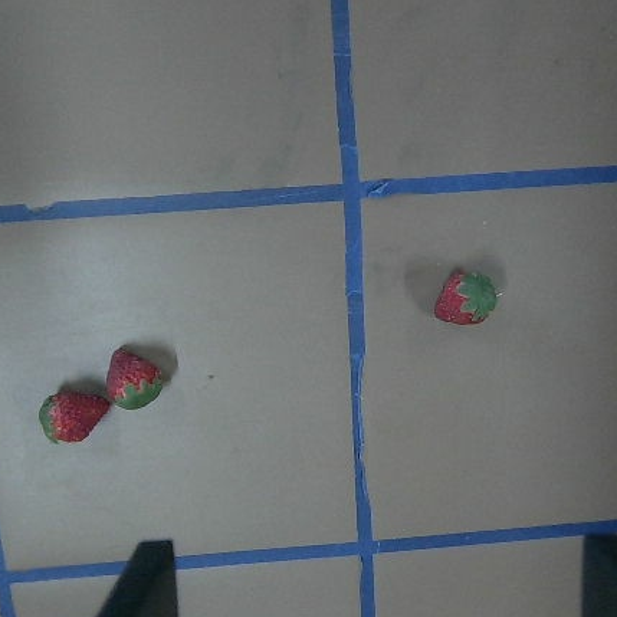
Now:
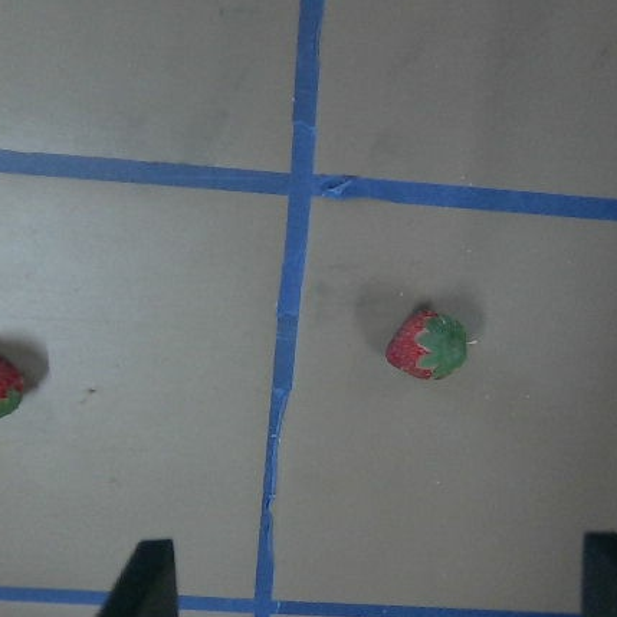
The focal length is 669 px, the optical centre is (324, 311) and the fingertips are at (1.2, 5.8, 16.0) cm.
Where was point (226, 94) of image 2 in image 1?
[289, 132]
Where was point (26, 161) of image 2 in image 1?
[149, 203]
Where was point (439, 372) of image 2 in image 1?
[478, 314]
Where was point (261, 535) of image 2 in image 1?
[356, 483]
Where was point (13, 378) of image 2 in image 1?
[154, 371]
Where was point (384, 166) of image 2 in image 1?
[411, 167]
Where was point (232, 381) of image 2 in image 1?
[318, 353]
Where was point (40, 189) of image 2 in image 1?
[161, 223]
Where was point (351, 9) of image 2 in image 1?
[371, 60]
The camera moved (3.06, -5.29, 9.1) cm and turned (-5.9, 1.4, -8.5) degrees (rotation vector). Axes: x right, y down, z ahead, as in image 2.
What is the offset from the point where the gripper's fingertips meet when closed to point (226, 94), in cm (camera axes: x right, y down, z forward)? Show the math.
In image 1: (289, 132)
Lens distortion: small
Corrected for the turn = (289, 132) rotated by (5.9, -1.4, 8.5) degrees = (304, 51)
Parallax in x = 304 - 226 = 78 px
Pixels from centre = 304 - 324 = -20 px
Depth = (focal length * move right - pixels from centre * move ahead) / parallax = (669 * 3.06 - (-20) * 9.1) / 78 = (2047.14 - (-182)) / 78 = 2229.14 / 78 = 28.6 cm
Right of the camera = (x - centre x) * depth / focal length = (226 - 324) * 28.6 / 669 = -4.2 cm
Down from the camera = (y - centre y) * depth / focal length = (94 - 311) * 28.6 / 669 = -9.3 cm
From the fingertips = (right, down, depth) - fingertips = (-4.2, -9.3, 28.6) - (1.2, 5.8, 16.0) = (-5.4, -15.1, 12.6) cm
Would closing now pinch that exact spot? no
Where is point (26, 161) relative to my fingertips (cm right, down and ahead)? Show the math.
In image 1: (149, 203)
Lens distortion: small
Corrected for the turn = (149, 203) rotated by (5.9, -1.4, 8.5) degrees = (151, 103)
Parallax in x = 151 - 26 = 125 px
Pixels from centre = 151 - 324 = -173 px
Depth = (focal length * move right - pixels from centre * move ahead) / parallax = (669 * 3.06 - (-173) * 9.1) / 125 = (2047.14 - (-1574.3)) / 125 = 3621.44 / 125 = 29.0 cm
Right of the camera = (x - centre x) * depth / focal length = (26 - 324) * 29.0 / 669 = -12.9 cm
Down from the camera = (y - centre y) * depth / focal length = (161 - 311) * 29.0 / 669 = -6.5 cm
From the fingertips = (right, down, depth) - fingertips = (-12.9, -6.5, 29.0) - (1.2, 5.8, 16.0) = (-14.1, -12.3, 13.0) cm
Would closing now pinch that exact spot? no
